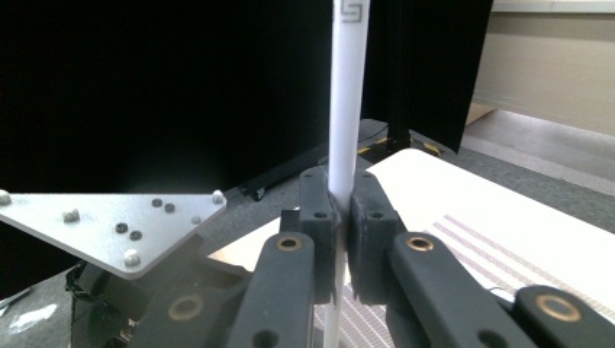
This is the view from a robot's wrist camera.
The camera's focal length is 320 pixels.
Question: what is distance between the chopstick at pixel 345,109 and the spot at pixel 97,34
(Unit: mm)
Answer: 1168 mm

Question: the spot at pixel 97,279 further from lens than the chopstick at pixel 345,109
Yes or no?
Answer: yes

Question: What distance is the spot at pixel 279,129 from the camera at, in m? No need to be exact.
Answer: 1.52 m

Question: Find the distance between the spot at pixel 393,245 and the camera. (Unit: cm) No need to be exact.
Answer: 7 cm

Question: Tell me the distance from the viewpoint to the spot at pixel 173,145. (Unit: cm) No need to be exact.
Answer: 127 cm

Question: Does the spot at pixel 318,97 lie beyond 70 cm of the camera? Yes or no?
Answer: yes

